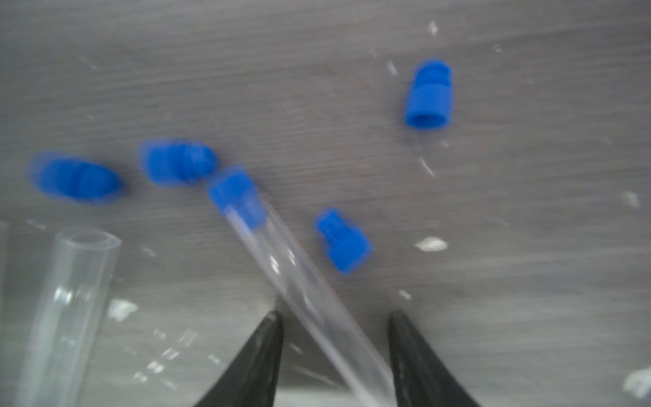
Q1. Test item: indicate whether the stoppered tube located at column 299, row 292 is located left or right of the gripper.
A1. Left.

